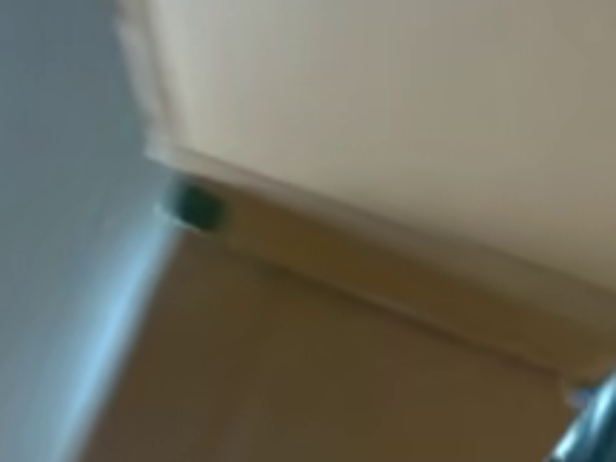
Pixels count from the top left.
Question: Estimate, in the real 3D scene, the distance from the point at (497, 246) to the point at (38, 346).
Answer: Just about 171.4 cm.

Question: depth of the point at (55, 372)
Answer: 239.2 cm.

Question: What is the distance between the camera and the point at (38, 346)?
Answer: Roughly 240.6 cm from the viewpoint.

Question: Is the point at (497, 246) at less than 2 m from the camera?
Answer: yes

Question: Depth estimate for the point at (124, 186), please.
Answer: Estimated at 252.0 cm.

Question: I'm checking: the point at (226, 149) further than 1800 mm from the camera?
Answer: no

